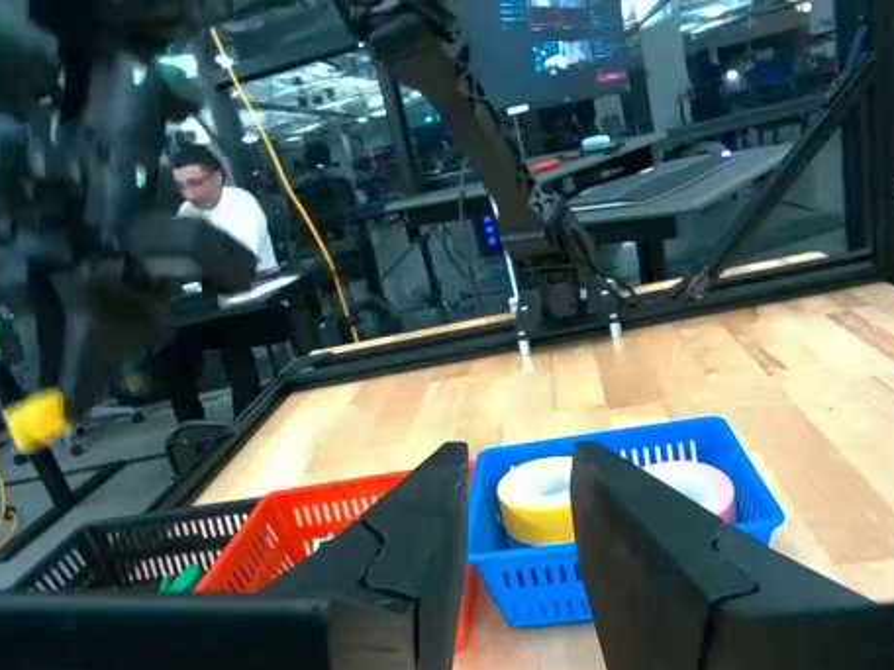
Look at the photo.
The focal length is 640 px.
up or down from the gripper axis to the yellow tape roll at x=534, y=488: down
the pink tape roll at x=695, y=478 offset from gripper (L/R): right 11.6 centimeters
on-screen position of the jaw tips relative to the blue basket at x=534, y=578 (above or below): above
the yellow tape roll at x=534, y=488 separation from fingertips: 26.8 centimeters
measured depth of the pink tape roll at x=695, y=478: 34.0 centimeters
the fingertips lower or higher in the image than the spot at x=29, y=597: higher
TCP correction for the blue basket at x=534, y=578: right 2.7 centimeters; down 15.4 centimeters
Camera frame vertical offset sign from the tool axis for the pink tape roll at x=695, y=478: down
